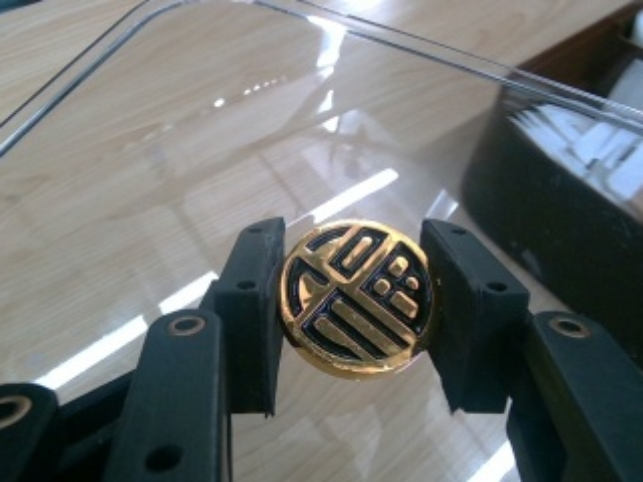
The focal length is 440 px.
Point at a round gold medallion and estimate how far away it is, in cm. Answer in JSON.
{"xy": [356, 286], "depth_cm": 9.3}
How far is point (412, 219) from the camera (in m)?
0.237
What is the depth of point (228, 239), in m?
0.230
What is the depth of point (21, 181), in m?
0.251
